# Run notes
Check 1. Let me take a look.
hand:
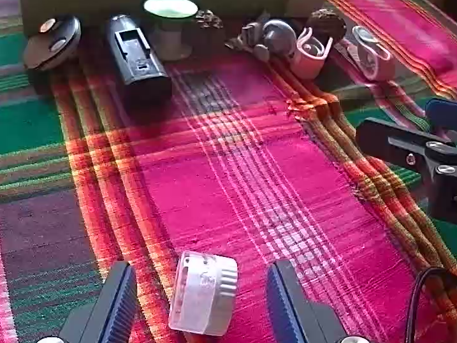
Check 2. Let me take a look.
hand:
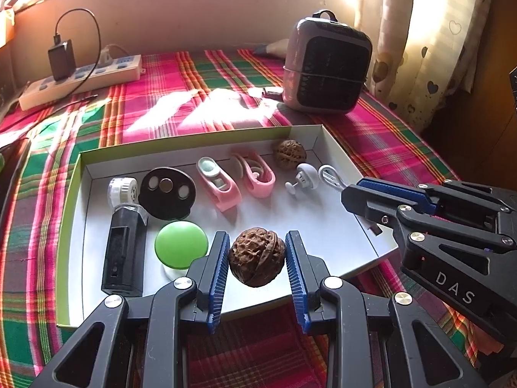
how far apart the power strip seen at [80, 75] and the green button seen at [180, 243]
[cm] About 37.5 cm.
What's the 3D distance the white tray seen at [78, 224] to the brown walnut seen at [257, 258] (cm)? About 14.6 cm.
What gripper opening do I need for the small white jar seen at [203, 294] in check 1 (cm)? Close to 1.9 cm.
